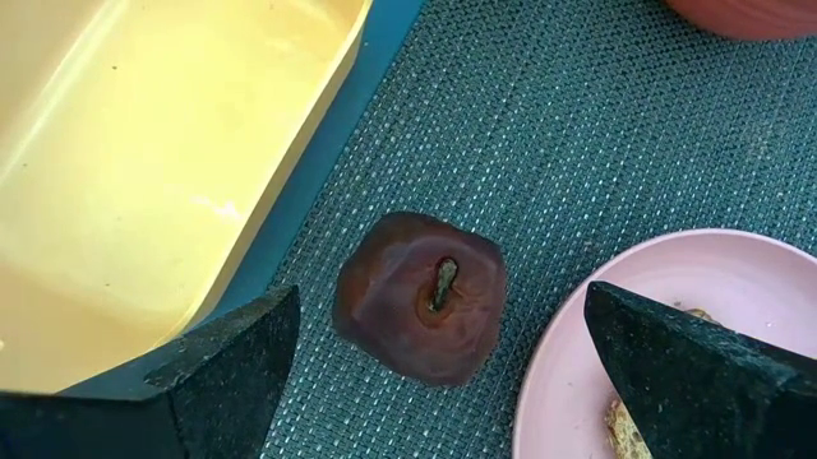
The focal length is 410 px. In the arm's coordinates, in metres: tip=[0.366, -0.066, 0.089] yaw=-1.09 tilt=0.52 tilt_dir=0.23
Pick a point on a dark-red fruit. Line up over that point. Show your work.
Dark-red fruit: pixel (421, 296)
Going straight down, the gripper lands at: (433, 303)
Error right in the image ≈ -0.004 m
Error up in the image ≈ 0.002 m
Image right, in the arm's axes = (cos(yaw), sin(yaw)) = (cos(-1.09), sin(-1.09)) = (0.462, -0.887)
Image up, in the arm's axes = (-sin(yaw), cos(yaw)) = (0.887, 0.462)
Move = error right × image right + error up × image up = -0.004 × (0.462, -0.887) + 0.002 × (0.887, 0.462) = (0.000, 0.004) m
New position = tip + move = (0.366, -0.066) + (0.000, 0.004) = (0.366, -0.062) m
Length of the move = √(0.000² + 0.004²) = 0.004 m
Lined up already (within 0.02 m)? 0.004 < 0.02, so yes
